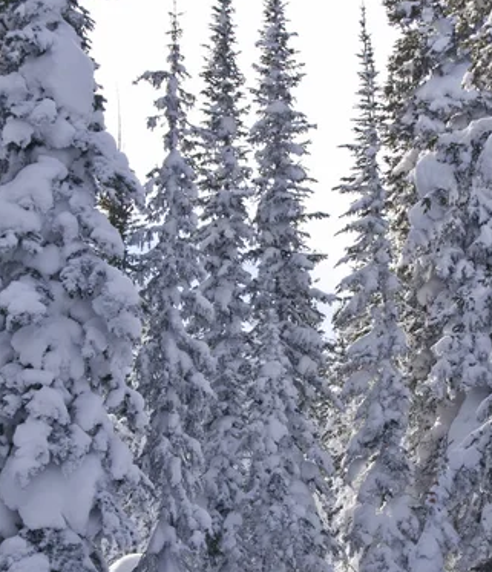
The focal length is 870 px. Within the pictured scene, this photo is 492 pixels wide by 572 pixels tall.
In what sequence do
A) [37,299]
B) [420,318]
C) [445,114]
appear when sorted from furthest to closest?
[420,318]
[445,114]
[37,299]

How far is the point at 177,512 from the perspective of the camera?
22763mm

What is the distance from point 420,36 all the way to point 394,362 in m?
9.53

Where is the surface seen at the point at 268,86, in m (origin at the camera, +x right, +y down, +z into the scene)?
(0.79, -6.83, 29.86)

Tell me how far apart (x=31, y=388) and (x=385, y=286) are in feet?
59.0

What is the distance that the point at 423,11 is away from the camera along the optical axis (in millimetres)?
23988

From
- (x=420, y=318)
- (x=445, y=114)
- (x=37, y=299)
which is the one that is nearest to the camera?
(x=37, y=299)

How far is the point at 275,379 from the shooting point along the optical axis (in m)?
26.1

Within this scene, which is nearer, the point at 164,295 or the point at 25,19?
the point at 25,19

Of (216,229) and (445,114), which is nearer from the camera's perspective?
(445,114)

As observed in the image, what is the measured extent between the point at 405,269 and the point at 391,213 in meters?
3.85

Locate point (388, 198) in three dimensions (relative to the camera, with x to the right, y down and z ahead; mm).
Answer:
(4604, -2820, 28014)

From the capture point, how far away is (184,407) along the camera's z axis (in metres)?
24.0

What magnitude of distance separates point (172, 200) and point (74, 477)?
15.5 m

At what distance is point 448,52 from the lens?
75.9 ft

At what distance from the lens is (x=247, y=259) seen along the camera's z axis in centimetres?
2873

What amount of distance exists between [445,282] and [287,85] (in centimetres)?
1033

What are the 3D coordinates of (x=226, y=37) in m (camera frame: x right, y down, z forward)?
(-0.69, -8.61, 30.29)

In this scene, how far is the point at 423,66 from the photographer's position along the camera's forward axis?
79.7ft

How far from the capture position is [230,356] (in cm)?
2761

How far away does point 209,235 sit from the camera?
1104 inches

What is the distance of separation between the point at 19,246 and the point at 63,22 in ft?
9.11

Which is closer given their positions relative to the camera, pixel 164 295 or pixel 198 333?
pixel 164 295
